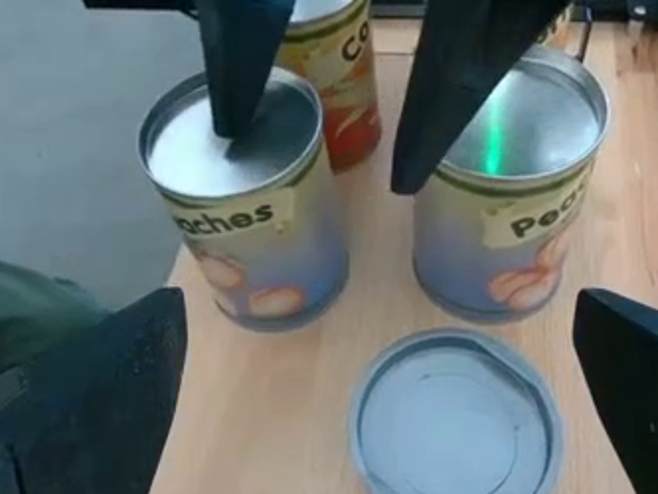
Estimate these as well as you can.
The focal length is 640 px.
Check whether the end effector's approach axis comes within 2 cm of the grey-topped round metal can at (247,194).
nope
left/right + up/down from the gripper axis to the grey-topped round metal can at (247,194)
left by 4.0 cm and down by 2.1 cm
